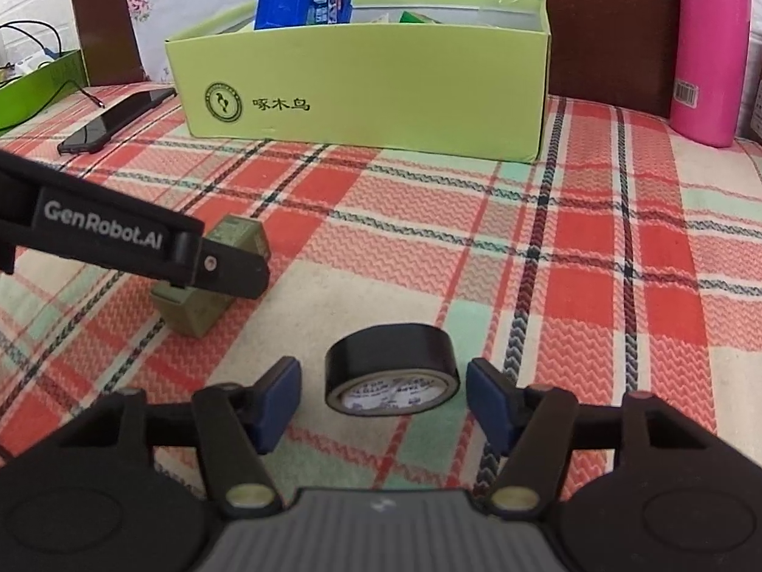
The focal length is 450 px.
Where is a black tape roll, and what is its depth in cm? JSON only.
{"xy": [392, 368], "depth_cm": 11.9}
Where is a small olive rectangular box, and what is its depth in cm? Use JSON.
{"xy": [190, 311], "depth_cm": 17.3}
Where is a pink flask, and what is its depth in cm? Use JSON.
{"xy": [696, 88], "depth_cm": 27.8}
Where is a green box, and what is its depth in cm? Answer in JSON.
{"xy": [460, 85], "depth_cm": 25.5}
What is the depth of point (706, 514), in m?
0.043
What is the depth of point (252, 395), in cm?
9.8
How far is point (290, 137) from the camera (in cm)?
32.1
